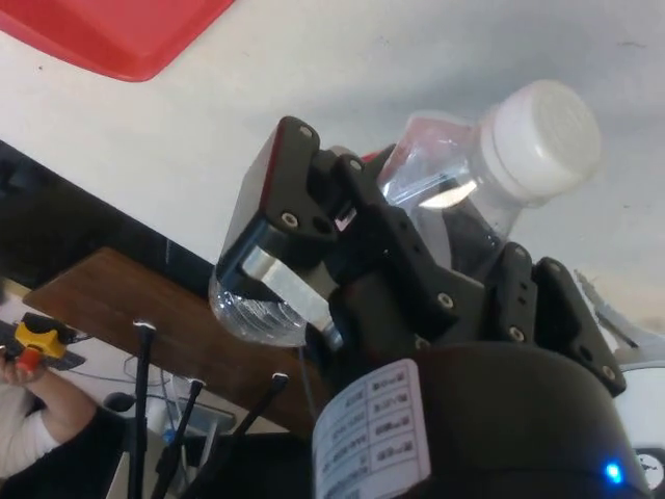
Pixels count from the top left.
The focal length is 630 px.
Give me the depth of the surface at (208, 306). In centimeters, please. Roughly 98.4 centimeters from the viewpoint.
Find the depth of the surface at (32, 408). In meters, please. About 1.835 meters from the camera.
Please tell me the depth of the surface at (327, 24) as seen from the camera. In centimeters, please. Maybe 41.7 centimeters.
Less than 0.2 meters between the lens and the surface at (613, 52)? No
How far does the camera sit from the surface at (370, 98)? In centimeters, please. Looks like 46.3 centimeters.
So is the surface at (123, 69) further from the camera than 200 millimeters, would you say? Yes
